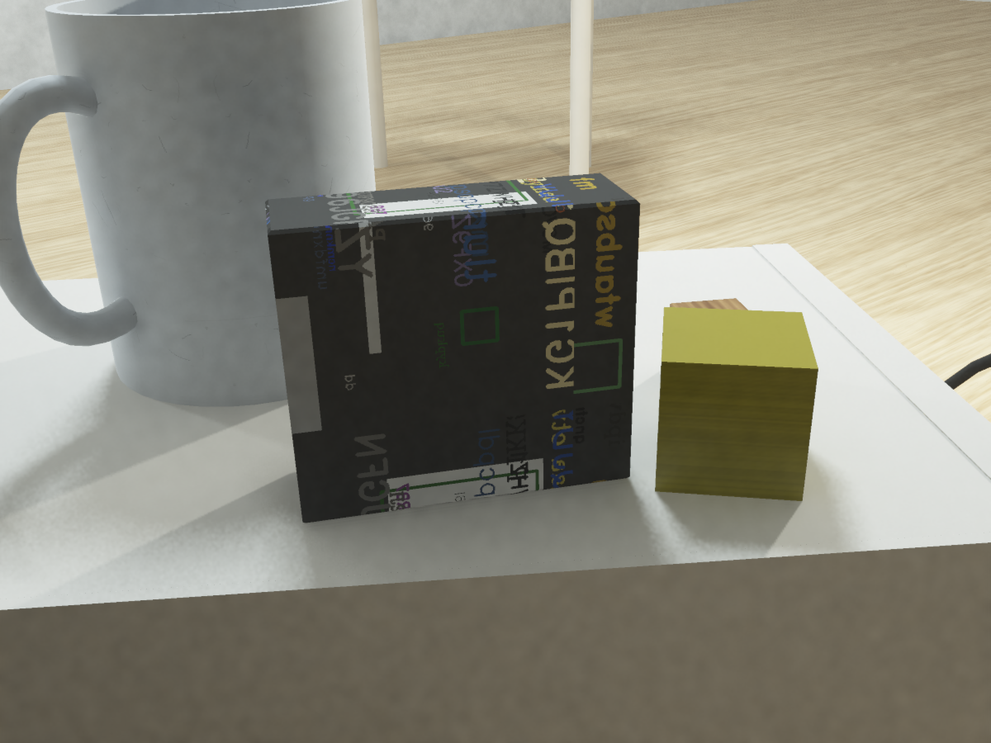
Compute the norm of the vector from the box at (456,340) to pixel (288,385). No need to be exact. approximately 0.04 m
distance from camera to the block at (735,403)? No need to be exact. approximately 0.25 m
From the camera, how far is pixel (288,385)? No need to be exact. approximately 0.23 m
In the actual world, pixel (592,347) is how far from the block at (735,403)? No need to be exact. approximately 0.04 m
